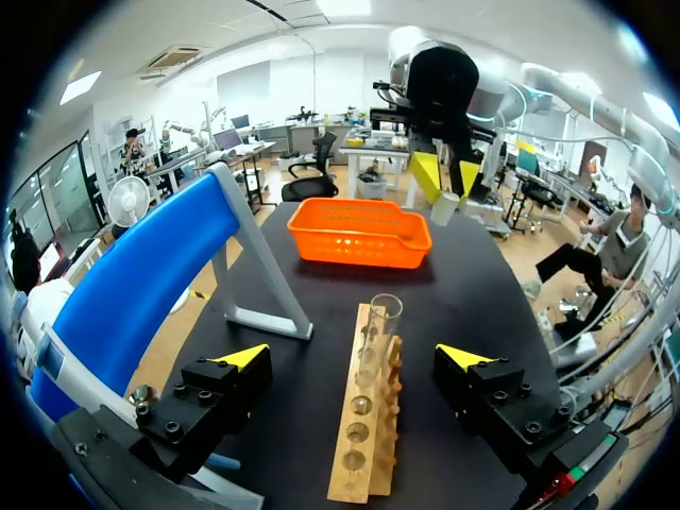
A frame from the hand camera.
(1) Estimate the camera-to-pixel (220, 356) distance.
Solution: Somewhere near 31 cm.
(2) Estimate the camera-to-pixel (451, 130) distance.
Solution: Somewhere near 18 cm.
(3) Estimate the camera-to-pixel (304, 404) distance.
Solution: Somewhere near 26 cm.
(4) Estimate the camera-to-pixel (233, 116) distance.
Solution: Somewhere near 421 cm.
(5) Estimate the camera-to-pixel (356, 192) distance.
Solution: Somewhere near 261 cm.
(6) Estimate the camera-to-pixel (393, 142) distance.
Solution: Somewhere near 158 cm.
